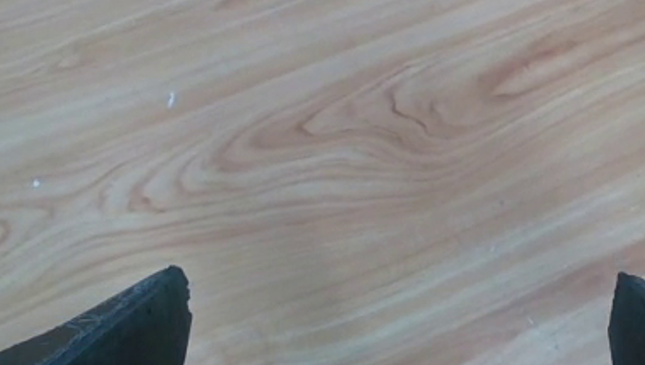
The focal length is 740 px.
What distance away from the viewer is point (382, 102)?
1.042 feet

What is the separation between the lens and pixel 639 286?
0.130 m

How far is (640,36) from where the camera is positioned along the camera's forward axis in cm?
32.1

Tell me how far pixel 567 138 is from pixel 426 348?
0.358 feet

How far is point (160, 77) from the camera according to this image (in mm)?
325

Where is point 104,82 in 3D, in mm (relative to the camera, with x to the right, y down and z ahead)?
(-92, -43, 326)

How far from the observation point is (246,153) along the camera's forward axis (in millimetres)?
314

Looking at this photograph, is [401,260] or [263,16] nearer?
[401,260]

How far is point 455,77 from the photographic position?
31.9cm

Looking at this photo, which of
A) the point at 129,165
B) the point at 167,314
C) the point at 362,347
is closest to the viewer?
the point at 167,314

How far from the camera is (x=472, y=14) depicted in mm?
328

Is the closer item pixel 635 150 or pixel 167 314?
pixel 167 314

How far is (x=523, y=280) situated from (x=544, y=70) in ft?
0.312

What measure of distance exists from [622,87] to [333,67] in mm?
128

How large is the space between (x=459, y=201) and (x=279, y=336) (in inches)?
3.62

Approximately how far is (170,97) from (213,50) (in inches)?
1.10

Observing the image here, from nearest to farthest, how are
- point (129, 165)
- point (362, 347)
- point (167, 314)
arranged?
point (167, 314), point (362, 347), point (129, 165)

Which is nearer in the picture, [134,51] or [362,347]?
[362,347]

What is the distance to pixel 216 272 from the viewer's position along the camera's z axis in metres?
0.300

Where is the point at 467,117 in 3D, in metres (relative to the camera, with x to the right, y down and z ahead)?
(0.063, -0.028, 0.314)

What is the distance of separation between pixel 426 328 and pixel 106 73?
0.570 ft

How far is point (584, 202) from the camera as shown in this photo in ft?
0.987

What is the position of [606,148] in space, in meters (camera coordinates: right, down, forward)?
(0.123, -0.015, 0.307)
